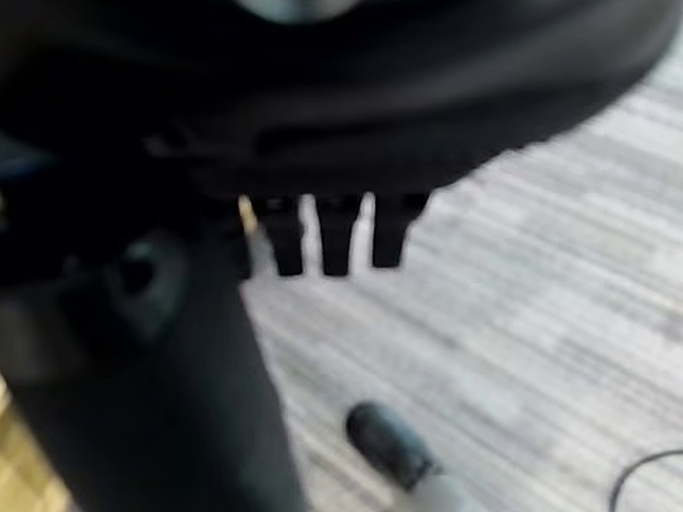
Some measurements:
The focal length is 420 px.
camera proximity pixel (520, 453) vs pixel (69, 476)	pixel (69, 476)
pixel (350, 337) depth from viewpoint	562 mm
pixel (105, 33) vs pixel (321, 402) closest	pixel (105, 33)
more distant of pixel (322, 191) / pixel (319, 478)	pixel (319, 478)
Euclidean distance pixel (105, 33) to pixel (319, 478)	558 mm
